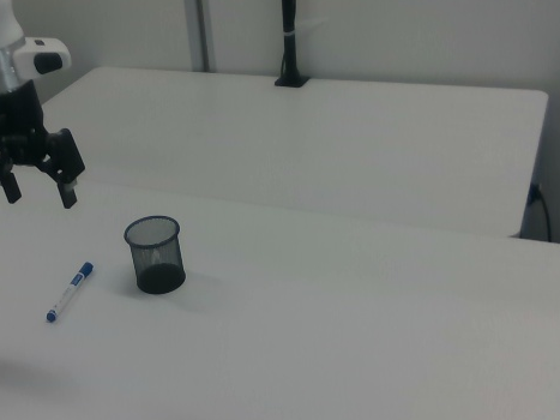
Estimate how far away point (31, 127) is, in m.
0.88
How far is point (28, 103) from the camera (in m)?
0.87
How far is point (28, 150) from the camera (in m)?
0.89
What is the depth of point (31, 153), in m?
0.90
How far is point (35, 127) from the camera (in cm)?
88.0
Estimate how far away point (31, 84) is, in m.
0.88
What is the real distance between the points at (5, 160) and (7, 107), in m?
0.09
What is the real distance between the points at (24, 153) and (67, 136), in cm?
5.9
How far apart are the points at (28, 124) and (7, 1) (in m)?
0.14
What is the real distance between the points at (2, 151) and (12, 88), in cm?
9.4
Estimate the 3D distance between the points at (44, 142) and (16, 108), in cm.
5.6
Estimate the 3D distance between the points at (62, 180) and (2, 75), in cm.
14.9
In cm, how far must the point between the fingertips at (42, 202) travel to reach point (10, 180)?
5.3
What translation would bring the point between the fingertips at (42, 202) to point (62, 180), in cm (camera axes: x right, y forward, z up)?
3.7, -5.6, 2.4
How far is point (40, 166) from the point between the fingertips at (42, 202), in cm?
7.5
